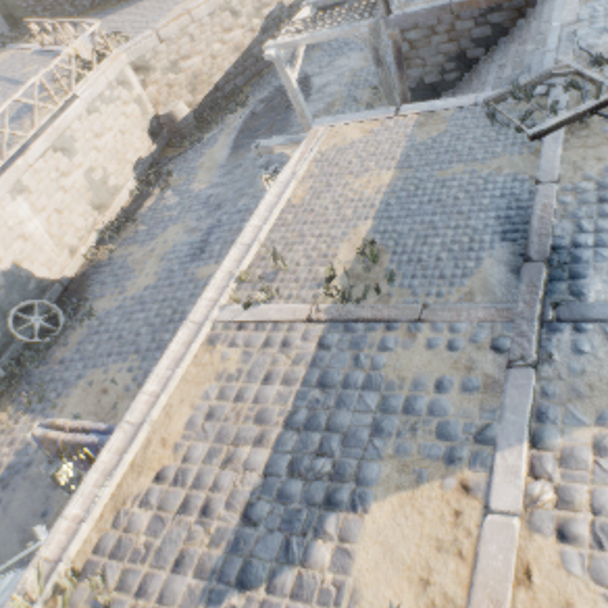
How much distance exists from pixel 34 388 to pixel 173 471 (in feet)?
29.6

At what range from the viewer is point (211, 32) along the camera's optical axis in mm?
22458

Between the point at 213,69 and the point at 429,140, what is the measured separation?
1519 cm

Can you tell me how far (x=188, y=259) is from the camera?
16592 millimetres

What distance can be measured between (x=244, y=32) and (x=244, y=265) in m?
16.8

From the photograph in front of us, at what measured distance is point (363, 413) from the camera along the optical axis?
6913 millimetres

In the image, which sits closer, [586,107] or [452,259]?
[452,259]

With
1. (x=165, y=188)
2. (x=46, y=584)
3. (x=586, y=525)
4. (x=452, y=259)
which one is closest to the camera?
(x=586, y=525)

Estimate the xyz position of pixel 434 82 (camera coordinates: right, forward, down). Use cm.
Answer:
(319, 1546, -546)

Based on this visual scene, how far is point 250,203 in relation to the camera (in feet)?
57.1

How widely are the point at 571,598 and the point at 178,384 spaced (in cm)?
479

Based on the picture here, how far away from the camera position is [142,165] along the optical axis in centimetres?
2114

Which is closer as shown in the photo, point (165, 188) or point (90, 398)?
point (90, 398)

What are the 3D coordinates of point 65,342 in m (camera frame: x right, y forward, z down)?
(-5.41, 16.04, 0.71)

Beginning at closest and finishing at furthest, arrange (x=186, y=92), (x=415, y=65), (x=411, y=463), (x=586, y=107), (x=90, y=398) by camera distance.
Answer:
(x=411, y=463), (x=586, y=107), (x=90, y=398), (x=415, y=65), (x=186, y=92)

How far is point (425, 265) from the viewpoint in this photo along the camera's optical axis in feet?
26.5

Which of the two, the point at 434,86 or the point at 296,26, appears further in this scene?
the point at 296,26

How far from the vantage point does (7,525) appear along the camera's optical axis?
1268 centimetres

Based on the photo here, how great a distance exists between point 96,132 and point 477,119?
13.2 metres

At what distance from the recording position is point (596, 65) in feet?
31.5

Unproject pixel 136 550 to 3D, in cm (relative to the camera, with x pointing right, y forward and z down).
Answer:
(-154, 690, 219)

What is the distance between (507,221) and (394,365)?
242 cm

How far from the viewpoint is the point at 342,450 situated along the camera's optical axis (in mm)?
6713
